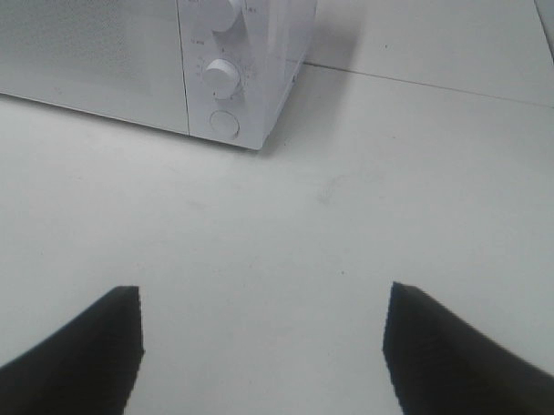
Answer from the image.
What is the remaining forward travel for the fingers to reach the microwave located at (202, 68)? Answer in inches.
15.9 inches from the fingertips.
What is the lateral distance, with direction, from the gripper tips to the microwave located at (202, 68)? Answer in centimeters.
Should be 5.5 centimeters to the left.
